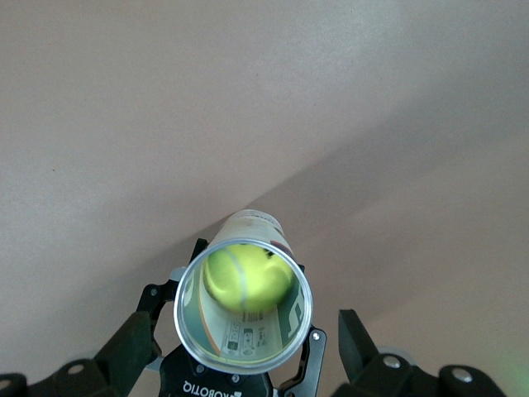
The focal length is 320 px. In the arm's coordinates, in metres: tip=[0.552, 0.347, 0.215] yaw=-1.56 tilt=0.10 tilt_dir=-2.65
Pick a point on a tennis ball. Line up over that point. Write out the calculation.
Tennis ball: pixel (246, 277)
Where the gripper would land: (245, 276)
Gap right in the image ≈ 0.001 m
Gap up in the image ≈ -0.001 m
Image right, in the arm's axes = (cos(yaw), sin(yaw)) = (cos(-1.56), sin(-1.56)) = (0.011, -1.000)
Image up, in the arm's axes = (-sin(yaw), cos(yaw)) = (1.000, 0.011)
Move = gap right × image right + gap up × image up = 0.001 × (0.011, -1.000) + (-0.001) × (1.000, 0.011) = (-0.001, -0.001) m
Goal = tip + move = (0.552, 0.347) + (-0.001, -0.001) = (0.551, 0.346) m
Length of the move = √((-0.001)² + (-0.001)²) = 0.001 m
Already lined up (within 0.02 m)? 0.001 < 0.02, so yes
